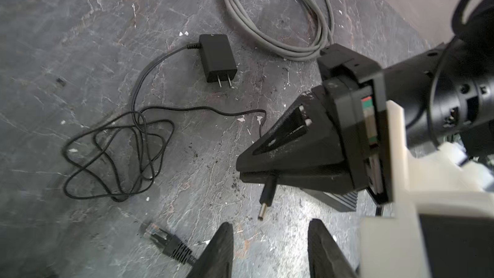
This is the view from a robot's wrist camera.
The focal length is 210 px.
The left/right displacement of the black adapter @ (217, 57) relative to the tool tip is 61 mm left.
Distance from the claw tips to the small black barrel plug @ (266, 198) is estimated at 35 mm.
The black adapter @ (217, 57) lies ahead of the gripper tips, along the gripper axis, by 192 mm.
Judging by the wrist camera, the tool tip reaches alignment with the black adapter @ (217, 57) by moving up.
